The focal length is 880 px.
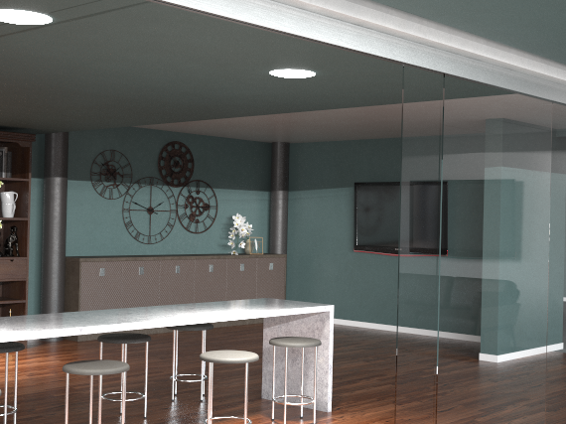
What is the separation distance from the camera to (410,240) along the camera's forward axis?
3.51m

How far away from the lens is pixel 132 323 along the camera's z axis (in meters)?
4.60

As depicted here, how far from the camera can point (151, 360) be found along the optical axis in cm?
767

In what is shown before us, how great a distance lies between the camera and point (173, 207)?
1012 cm

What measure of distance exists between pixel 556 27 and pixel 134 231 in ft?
22.8

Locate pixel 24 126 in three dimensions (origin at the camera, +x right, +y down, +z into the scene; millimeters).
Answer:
(-2331, -771, 8056)

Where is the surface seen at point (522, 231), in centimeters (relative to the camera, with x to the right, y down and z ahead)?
(115, 9, 416)

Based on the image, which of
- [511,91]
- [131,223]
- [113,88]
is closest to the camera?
[511,91]

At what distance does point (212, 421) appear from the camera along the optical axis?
214 inches

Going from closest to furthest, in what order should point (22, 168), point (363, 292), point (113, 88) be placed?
point (113, 88) → point (22, 168) → point (363, 292)

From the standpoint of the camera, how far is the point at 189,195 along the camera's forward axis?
1027 cm

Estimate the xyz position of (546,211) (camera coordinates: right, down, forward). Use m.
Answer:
(1.31, -0.01, 4.34)

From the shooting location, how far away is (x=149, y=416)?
218 inches

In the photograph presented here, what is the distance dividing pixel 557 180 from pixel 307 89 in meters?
1.62

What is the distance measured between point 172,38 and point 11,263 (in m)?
4.85

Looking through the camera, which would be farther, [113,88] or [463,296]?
[113,88]

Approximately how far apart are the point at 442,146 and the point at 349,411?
8.71ft

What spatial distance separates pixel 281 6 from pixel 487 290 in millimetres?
1717

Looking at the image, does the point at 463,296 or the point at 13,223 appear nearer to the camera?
the point at 463,296

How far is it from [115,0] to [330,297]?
7.81m

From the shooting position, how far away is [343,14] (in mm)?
3046

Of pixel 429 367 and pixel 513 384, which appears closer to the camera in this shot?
pixel 429 367

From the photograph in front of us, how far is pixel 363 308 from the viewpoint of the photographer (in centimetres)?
1036
